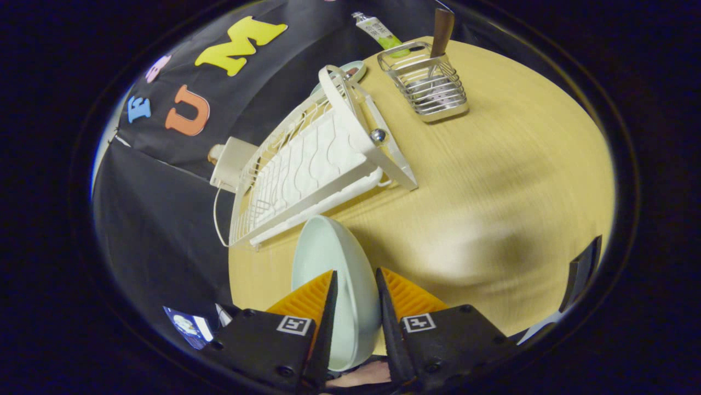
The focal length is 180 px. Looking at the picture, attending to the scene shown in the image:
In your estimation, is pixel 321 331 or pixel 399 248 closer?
pixel 321 331

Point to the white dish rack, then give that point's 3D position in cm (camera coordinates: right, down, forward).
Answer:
[306, 170], at (-10.1, -7.4, 35.1)

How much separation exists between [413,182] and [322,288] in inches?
5.83

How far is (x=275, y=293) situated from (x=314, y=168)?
0.34 metres

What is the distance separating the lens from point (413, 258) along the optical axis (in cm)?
17.5

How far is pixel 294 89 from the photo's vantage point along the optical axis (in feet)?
1.86

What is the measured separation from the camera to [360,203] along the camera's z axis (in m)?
0.25

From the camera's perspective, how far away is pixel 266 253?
1.306ft

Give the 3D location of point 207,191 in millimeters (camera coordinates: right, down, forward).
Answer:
(-907, -73, 788)

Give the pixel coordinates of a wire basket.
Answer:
(430, 88)

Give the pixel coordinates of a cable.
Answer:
(214, 215)

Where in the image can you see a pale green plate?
(328,258)

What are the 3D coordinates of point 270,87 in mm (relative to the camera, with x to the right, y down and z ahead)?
(-360, -552, 520)

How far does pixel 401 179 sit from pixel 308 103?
264 millimetres

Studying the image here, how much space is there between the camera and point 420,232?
0.18 m

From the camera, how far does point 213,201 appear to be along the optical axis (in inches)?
31.91

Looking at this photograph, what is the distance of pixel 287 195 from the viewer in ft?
1.23

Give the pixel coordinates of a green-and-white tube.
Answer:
(380, 30)

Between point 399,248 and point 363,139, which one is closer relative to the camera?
point 363,139

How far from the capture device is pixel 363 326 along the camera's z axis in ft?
0.26

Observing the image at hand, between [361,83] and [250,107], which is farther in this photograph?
[250,107]

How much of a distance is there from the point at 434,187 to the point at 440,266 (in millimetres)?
97

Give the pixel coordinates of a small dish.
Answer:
(348, 68)
